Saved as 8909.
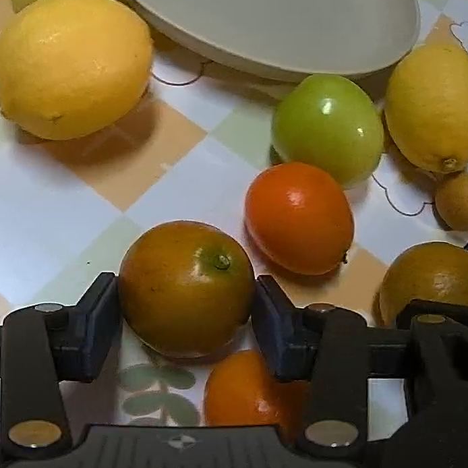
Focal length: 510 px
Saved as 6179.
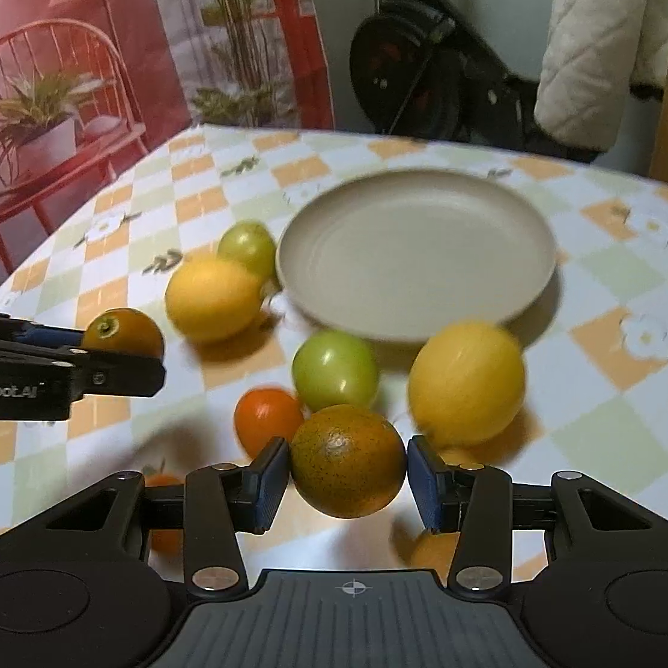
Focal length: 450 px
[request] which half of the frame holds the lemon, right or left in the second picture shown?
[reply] right
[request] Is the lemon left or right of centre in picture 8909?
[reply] left
